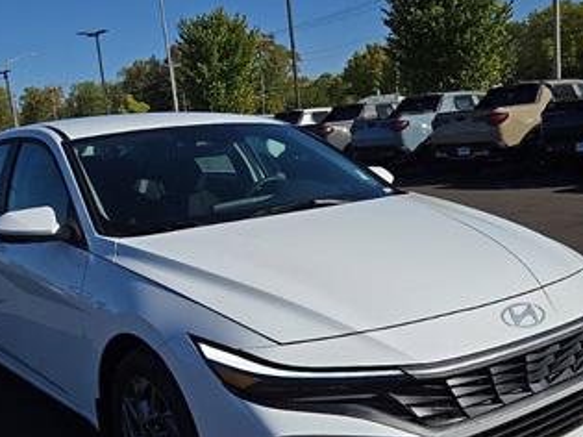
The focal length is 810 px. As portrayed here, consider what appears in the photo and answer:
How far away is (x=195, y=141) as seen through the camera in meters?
4.20

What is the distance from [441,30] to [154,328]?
3127cm

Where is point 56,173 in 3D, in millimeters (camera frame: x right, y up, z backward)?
(-1136, 217, -3931)

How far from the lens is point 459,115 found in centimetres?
1612

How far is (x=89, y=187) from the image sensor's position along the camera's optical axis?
3.68m

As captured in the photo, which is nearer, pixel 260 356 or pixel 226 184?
pixel 260 356

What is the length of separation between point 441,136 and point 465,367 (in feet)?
46.2

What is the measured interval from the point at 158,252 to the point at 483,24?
31.6 m

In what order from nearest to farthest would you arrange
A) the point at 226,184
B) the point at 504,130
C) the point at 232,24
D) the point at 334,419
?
the point at 334,419, the point at 226,184, the point at 504,130, the point at 232,24

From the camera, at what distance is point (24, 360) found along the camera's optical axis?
409 cm

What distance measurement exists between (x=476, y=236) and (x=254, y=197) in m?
1.08

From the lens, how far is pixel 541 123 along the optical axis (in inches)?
577

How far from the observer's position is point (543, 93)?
655 inches

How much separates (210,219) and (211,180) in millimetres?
391

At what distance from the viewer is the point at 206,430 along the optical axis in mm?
2660

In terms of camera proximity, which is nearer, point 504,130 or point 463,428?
point 463,428

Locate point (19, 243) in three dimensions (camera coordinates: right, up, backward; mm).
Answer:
(-1257, -117, -3737)

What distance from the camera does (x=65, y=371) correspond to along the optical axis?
11.8 ft

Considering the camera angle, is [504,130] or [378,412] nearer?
[378,412]

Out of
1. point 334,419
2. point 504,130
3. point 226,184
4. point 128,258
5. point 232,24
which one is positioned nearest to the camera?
point 334,419

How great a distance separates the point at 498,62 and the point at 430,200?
31.0 metres

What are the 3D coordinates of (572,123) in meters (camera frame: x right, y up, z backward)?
(4.63, 1.56, -13.54)

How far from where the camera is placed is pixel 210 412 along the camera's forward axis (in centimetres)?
263
